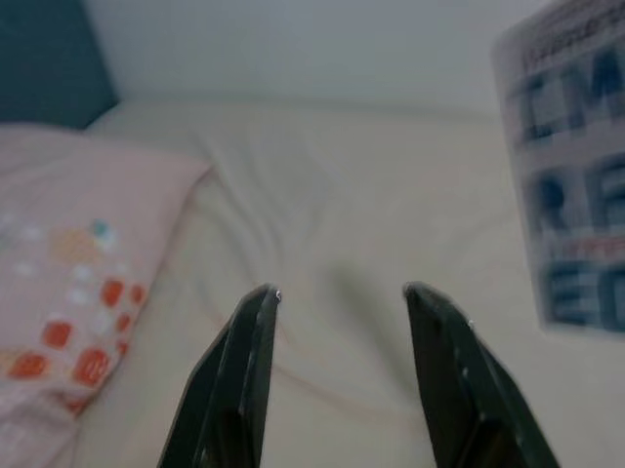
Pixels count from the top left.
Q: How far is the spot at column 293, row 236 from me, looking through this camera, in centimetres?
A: 63.3 cm
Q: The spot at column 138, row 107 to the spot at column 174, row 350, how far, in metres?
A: 0.688 m
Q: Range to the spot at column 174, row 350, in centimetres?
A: 48.5 cm
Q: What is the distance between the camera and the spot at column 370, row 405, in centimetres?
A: 43.6 cm
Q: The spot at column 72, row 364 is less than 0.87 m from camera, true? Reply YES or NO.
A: YES
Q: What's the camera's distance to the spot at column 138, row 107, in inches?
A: 37.3 in
